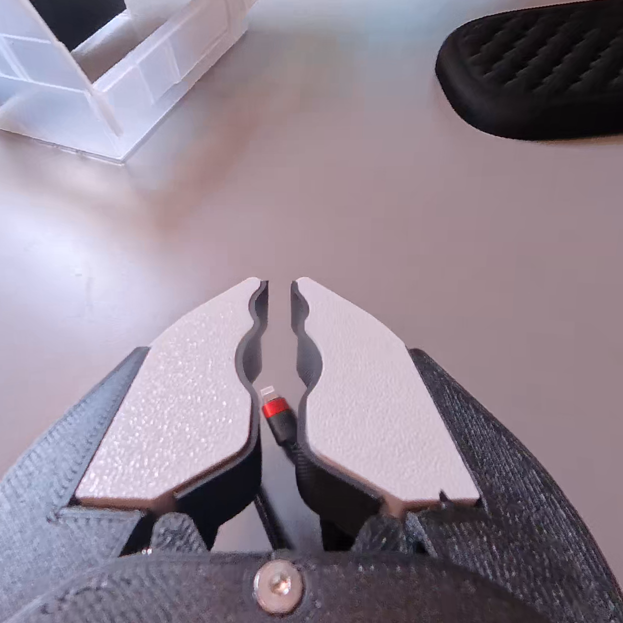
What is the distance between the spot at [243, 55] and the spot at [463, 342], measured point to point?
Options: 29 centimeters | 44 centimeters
29 centimeters
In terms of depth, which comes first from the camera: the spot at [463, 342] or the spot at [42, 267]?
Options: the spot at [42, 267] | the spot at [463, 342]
the spot at [463, 342]
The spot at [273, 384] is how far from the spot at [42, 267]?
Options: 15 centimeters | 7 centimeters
15 centimeters
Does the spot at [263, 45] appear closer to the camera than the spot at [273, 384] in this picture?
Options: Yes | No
No
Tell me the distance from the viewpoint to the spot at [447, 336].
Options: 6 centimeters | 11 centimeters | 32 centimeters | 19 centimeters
19 centimeters
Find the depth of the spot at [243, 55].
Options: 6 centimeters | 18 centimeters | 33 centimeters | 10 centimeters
33 centimeters
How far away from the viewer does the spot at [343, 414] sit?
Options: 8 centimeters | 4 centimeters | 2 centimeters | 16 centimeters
8 centimeters
